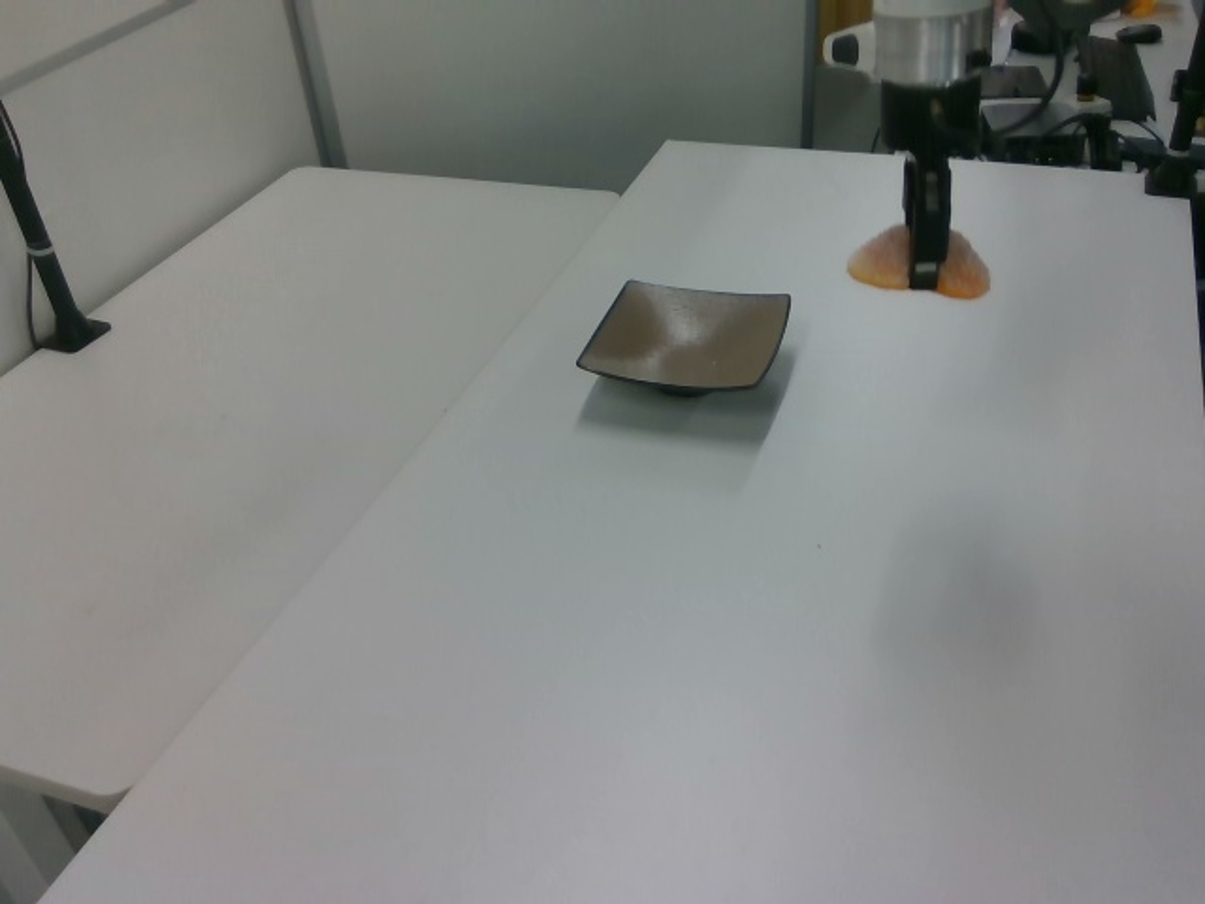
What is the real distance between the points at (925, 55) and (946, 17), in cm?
2.9
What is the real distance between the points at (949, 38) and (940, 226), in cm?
14.0
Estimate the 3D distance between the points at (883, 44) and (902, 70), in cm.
2.5
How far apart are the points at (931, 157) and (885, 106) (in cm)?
5.4
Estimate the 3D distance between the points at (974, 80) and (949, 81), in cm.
3.8
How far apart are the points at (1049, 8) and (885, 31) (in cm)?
14.3
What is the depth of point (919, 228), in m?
0.904
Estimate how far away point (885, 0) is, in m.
0.849
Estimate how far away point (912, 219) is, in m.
0.937
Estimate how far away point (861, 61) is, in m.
0.901
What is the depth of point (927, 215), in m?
0.891
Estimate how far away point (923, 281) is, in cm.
96.6
